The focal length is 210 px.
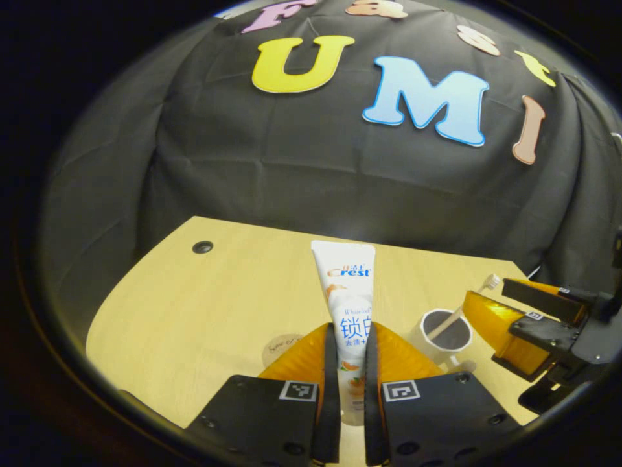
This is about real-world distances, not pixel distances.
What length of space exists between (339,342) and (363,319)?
0.84 inches

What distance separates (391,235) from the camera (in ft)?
2.475

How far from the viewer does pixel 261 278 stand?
484mm

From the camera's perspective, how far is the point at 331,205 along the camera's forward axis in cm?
75.5

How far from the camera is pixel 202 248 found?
57.3 centimetres

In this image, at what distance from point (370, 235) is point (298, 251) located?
323 mm

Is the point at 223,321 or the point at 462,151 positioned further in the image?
the point at 462,151

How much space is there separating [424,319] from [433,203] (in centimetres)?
53.6

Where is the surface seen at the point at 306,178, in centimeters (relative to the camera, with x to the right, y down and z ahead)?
(-2.0, -22.2, 72.3)

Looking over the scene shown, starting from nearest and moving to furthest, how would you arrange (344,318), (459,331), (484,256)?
(344,318) < (459,331) < (484,256)

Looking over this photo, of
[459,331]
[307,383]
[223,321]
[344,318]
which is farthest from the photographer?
[223,321]

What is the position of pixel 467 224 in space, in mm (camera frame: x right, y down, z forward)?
(608, -49, 645)

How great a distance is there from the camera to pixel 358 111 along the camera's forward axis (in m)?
0.551

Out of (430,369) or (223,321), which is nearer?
(430,369)

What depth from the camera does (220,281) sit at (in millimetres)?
459

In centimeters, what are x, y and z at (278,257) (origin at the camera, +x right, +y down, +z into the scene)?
(-9.2, 7.5, 56.6)

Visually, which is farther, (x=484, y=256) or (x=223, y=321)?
(x=484, y=256)

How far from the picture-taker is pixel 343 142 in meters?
0.621

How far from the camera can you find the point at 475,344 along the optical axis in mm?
341

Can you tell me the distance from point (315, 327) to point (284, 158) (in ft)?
2.033

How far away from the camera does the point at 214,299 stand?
15.98 inches

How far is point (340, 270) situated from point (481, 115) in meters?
0.820

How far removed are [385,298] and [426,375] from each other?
385mm
